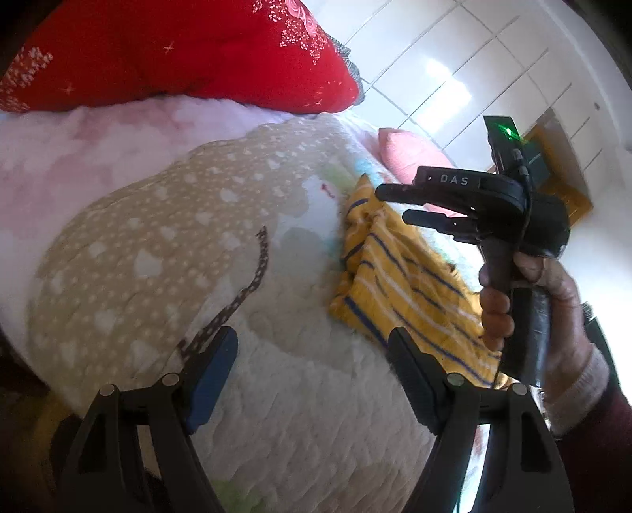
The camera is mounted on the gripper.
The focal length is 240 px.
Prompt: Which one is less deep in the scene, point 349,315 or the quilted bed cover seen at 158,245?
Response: the quilted bed cover seen at 158,245

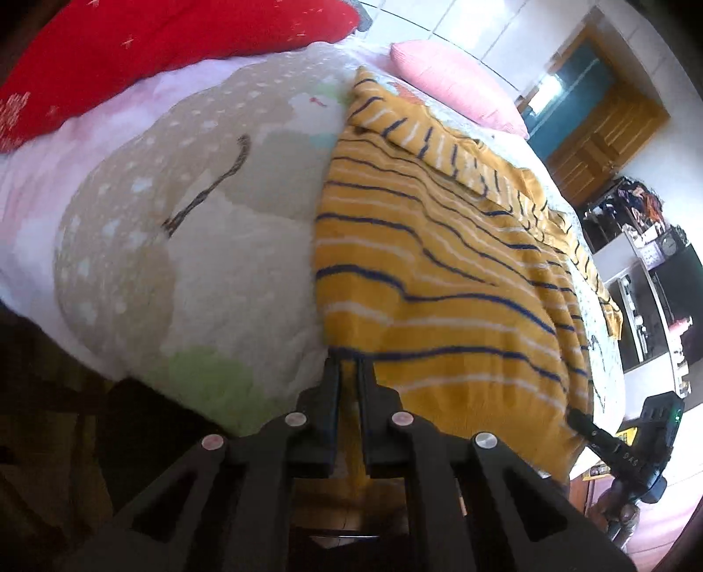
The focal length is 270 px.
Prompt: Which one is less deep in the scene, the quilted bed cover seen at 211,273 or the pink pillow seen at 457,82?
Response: the quilted bed cover

